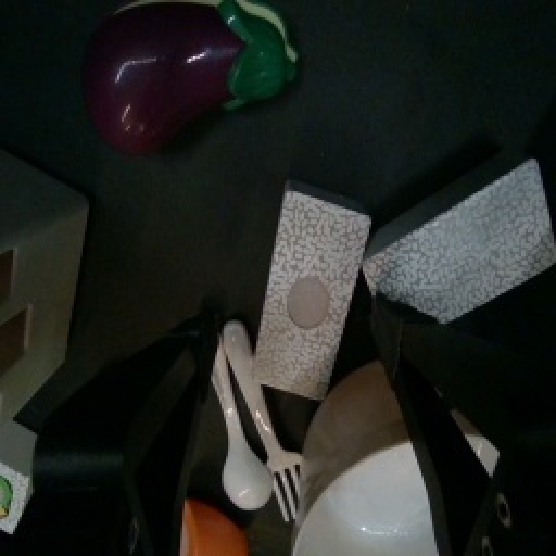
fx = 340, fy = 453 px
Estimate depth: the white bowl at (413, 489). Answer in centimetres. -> Depth: 19.2 centimetres.
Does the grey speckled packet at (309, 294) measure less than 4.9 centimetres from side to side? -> yes
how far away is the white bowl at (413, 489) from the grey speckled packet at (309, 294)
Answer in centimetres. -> I get 11.5 centimetres.
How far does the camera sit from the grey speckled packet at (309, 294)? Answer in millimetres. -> About 148 millimetres.
